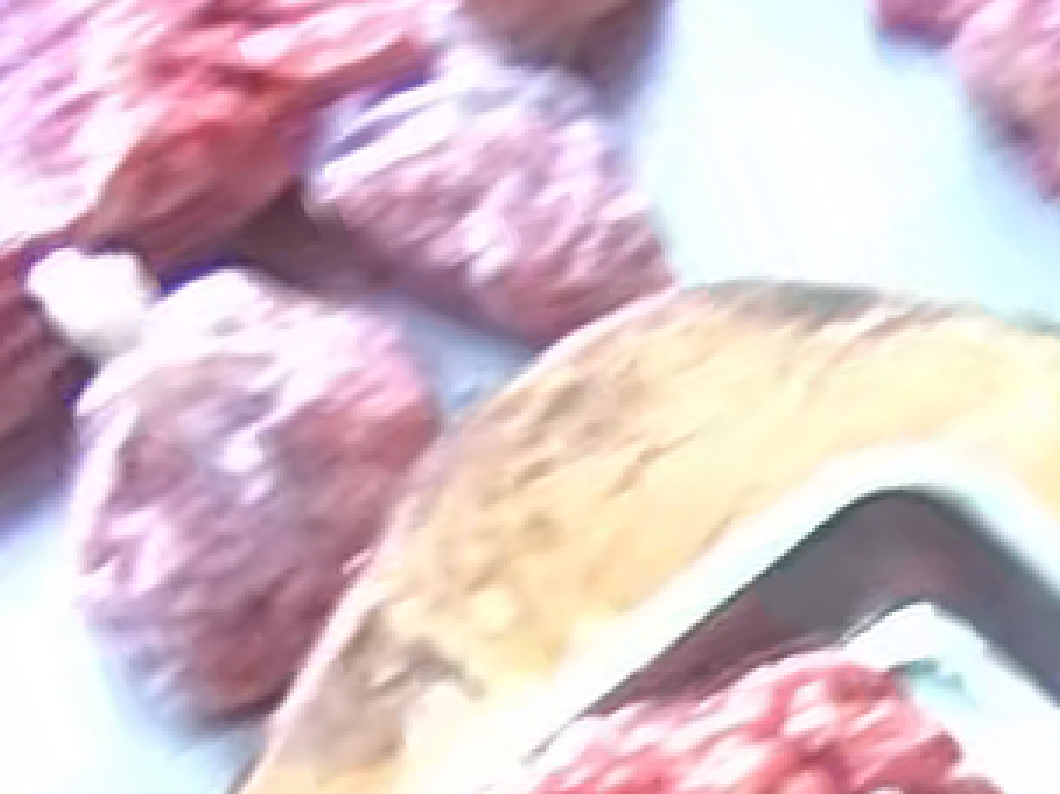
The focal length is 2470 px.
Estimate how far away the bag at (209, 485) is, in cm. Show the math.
Endpoints: (227, 270), (227, 724)
Physical size ≈ 13.7 cm
Size in the image = 724 − 270 = 454 px
Distance = focal length × physical size ÷ size in the image = 2470 × 13.7 ÷ 454 = 74.5 cm
